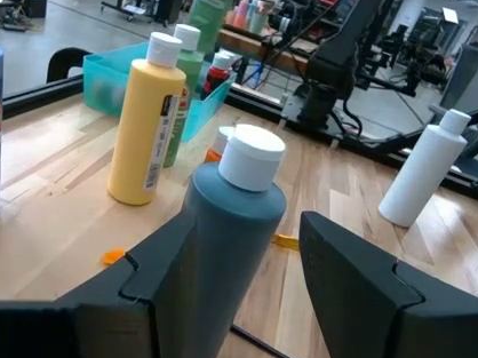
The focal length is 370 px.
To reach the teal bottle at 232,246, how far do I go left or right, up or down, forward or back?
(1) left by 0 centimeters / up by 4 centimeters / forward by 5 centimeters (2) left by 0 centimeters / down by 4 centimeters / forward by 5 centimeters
2
